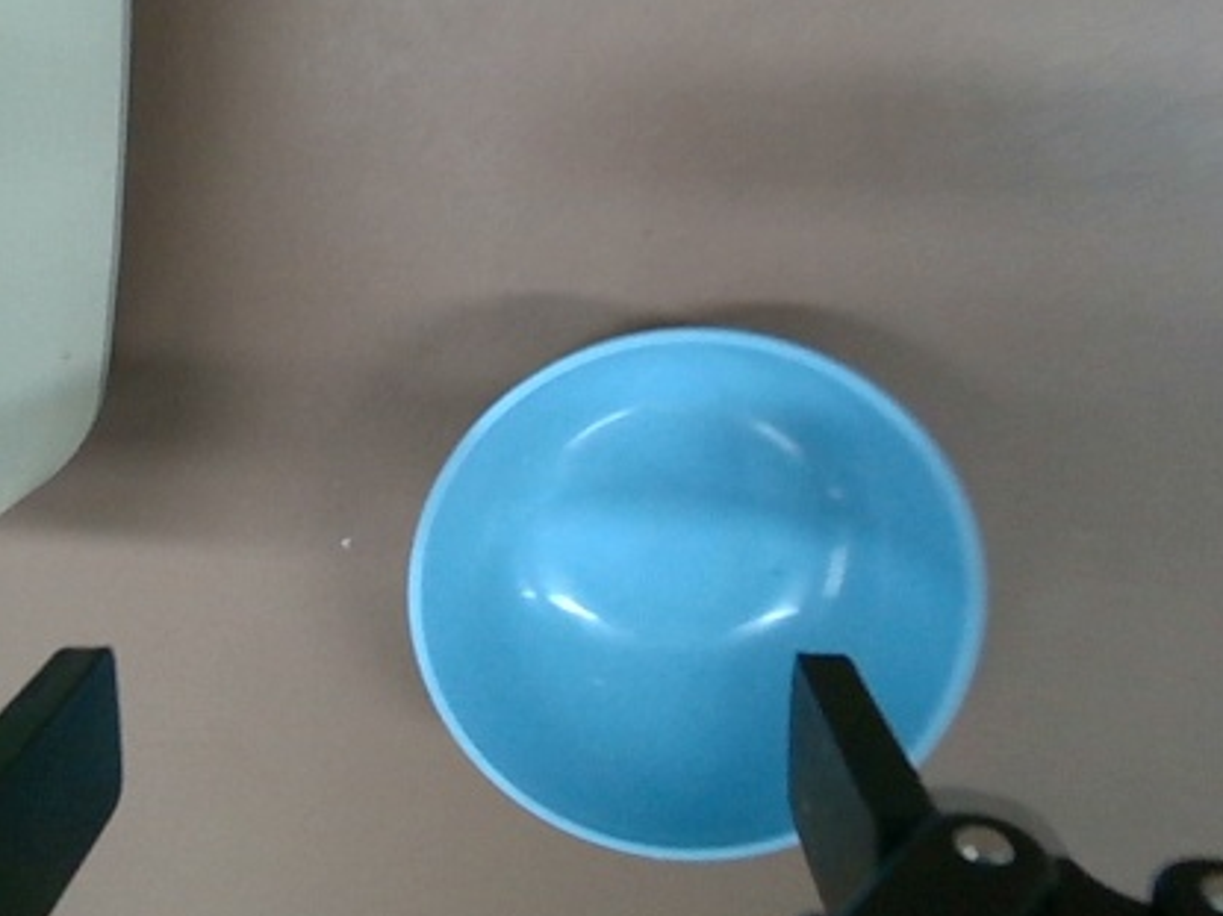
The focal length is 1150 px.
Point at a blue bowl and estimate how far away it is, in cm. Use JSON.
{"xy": [682, 511], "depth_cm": 30.4}
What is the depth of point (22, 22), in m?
0.224
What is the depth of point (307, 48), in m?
0.302
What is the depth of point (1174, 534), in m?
0.313
